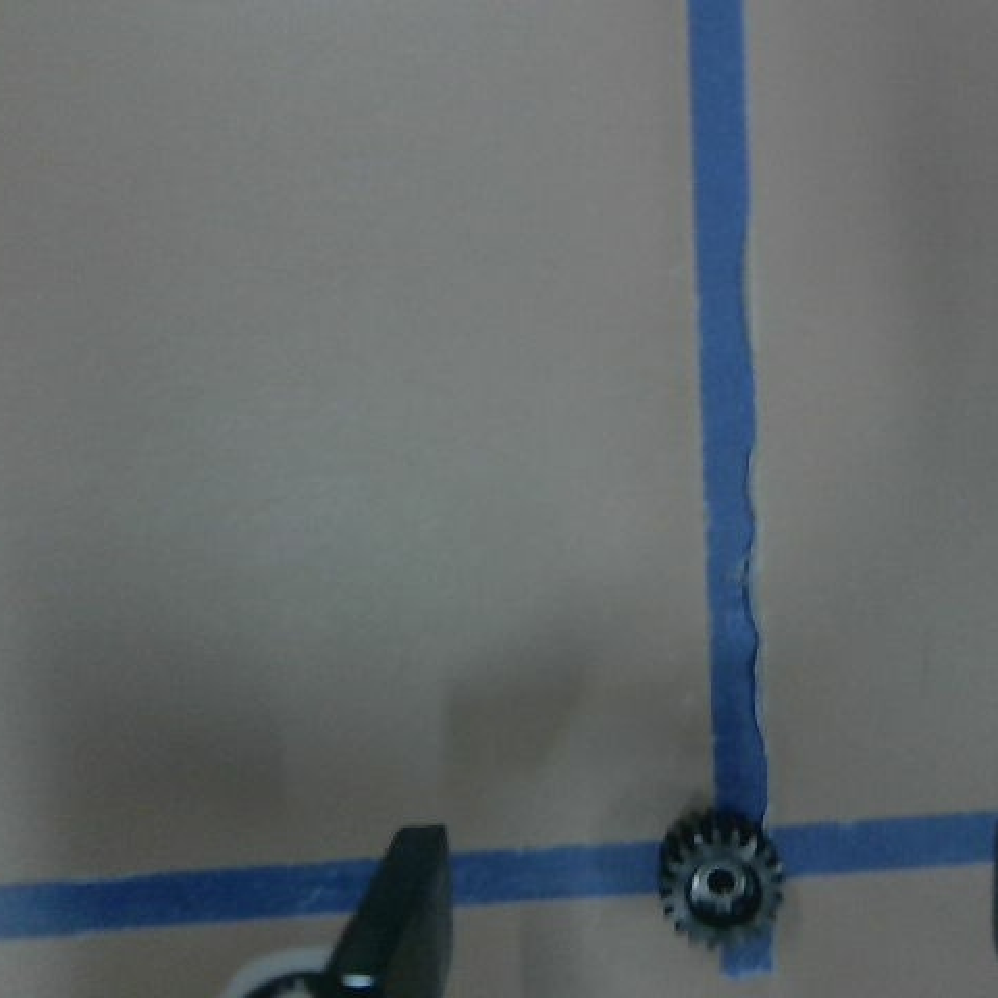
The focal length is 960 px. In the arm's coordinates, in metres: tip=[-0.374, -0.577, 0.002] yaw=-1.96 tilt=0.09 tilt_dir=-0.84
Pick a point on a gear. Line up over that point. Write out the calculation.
Gear: pixel (722, 872)
Where the gripper would land: (708, 817)
Offset right in the image ≈ 0.002 m
Offset up in the image ≈ -0.010 m
Image right, in the arm's axes = (cos(yaw), sin(yaw)) = (cos(-1.96), sin(-1.96)) = (-0.379, -0.925)
Image up, in the arm's axes = (-sin(yaw), cos(yaw)) = (0.925, -0.379)
Move = offset right × image right + offset up × image up = 0.002 × (-0.379, -0.925) + (-0.010) × (0.925, -0.379) = (-0.010, 0.002) m
New position = tip + move = (-0.374, -0.577) + (-0.010, 0.002) = (-0.384, -0.575) m
Length of the move = √((-0.010)² + 0.002²) = 0.010 m
Lined up already (within 0.02 m)? 0.010 < 0.02, so yes
